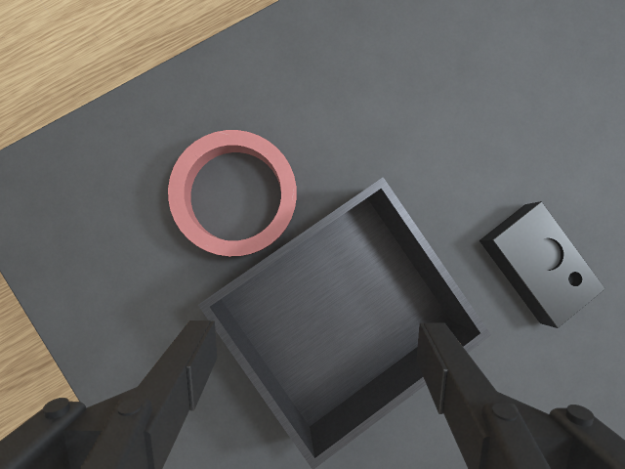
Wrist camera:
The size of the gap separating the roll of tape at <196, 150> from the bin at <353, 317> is 0.3 inches.
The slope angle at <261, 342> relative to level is 0°.
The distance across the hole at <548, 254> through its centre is 1.1 inches.
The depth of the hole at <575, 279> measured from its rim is 0.4 inches.
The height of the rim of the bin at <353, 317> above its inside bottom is 2.0 inches.
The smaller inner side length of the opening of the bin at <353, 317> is 5.1 inches.
